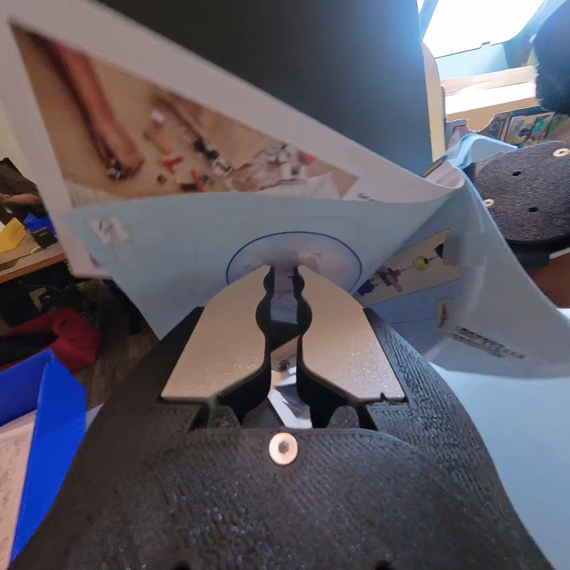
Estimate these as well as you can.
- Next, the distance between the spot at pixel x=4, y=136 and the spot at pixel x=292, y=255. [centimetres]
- 438.2cm
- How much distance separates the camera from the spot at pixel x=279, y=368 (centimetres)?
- 21.5cm
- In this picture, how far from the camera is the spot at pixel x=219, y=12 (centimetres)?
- 15.3cm
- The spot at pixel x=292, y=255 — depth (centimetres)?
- 12.9cm
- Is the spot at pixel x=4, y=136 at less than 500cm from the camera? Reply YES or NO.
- YES
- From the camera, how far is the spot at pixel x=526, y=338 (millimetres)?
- 131mm
